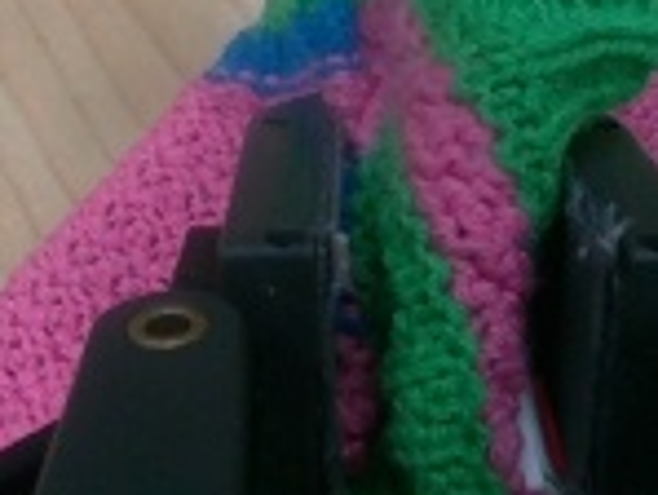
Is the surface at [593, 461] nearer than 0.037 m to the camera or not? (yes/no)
no
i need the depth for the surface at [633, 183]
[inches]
I'd estimate 3.3 in.
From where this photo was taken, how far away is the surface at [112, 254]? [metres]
Its depth is about 0.112 m.
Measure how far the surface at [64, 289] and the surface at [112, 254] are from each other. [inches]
approx 0.3 in
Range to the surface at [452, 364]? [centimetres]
8.3 cm or so.
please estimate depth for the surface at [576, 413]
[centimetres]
Its depth is about 8.1 cm.
